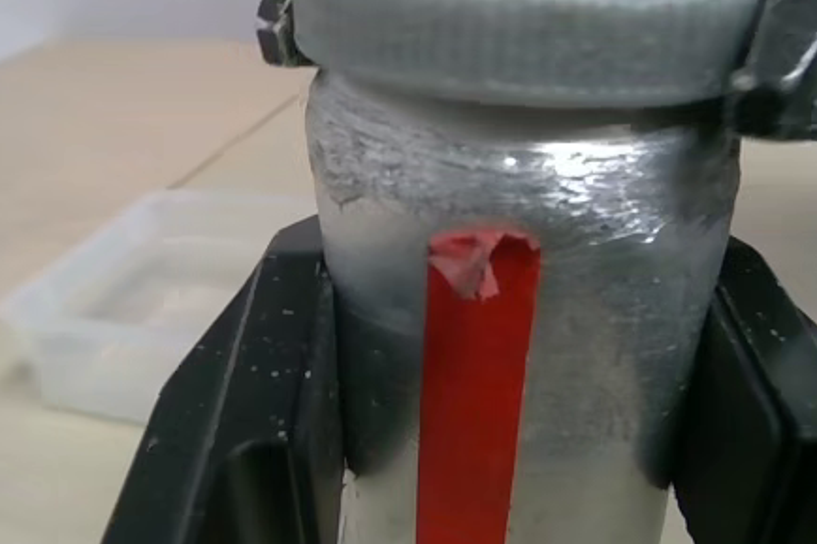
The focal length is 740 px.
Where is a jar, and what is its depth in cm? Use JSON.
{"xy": [531, 260], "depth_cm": 6.1}
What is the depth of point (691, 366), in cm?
7.3
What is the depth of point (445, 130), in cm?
6.0
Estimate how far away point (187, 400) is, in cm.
6.4
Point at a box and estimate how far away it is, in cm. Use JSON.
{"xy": [157, 317], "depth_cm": 28.8}
